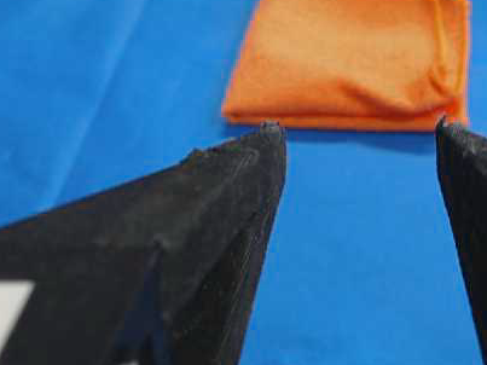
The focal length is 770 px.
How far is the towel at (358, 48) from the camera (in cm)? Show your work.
True size ~ 14.5 cm
Opposite edges: (243, 43), (468, 53)
Apparent size = sqrt((468 - 243)**2 + (53 - 43)**2) = 225 px
Depth = focal length * true size / apparent size = 770 * 14.5 / 225 = 49.6 cm
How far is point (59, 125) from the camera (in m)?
0.47
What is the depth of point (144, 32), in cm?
54.5
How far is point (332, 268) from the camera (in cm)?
38.8
